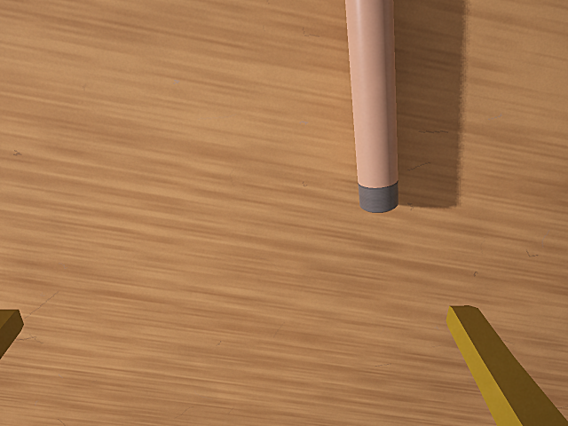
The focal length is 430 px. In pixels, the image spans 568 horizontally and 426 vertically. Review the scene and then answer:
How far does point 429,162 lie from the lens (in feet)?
0.665

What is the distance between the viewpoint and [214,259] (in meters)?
0.225

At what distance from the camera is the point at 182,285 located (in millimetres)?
231

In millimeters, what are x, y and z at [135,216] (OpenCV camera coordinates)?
(-73, 2, 213)

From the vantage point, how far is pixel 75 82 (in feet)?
0.607

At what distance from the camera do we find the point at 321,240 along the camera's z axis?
0.220m

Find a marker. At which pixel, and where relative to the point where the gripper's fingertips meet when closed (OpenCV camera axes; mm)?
(374, 101), offset (48, -70, 62)

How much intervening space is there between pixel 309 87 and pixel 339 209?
60mm

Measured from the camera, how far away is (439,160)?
202 mm

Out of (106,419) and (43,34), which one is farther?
(106,419)

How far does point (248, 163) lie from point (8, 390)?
0.687 feet

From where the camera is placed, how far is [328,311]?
240 mm

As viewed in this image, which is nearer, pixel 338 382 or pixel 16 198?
pixel 16 198

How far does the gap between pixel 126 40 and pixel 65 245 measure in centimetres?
10.7

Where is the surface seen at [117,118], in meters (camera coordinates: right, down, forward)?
(-0.074, -0.042, 0.192)

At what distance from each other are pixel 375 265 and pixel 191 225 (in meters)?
0.097

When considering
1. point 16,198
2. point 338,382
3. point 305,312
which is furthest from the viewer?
point 338,382

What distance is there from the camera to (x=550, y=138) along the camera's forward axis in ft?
0.650
